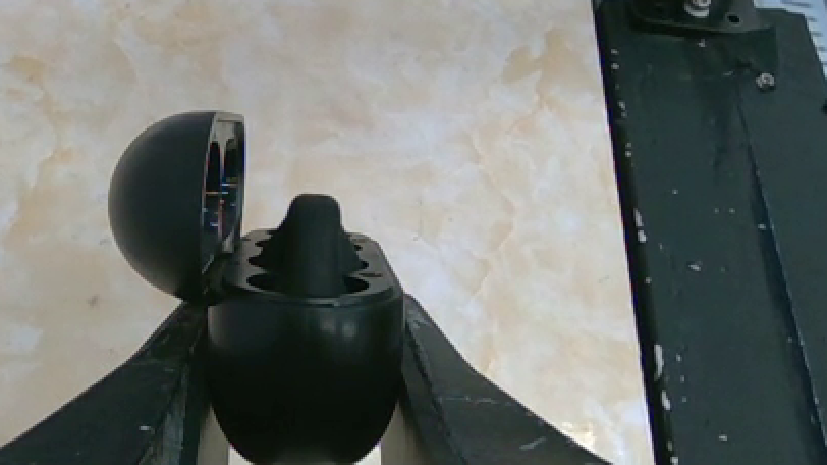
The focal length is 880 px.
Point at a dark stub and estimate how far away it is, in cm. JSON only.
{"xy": [312, 239], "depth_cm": 10.9}
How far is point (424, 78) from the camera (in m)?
0.428
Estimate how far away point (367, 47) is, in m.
0.435
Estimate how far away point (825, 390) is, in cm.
35.3
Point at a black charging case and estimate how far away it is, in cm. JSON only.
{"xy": [304, 368], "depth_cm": 9.9}
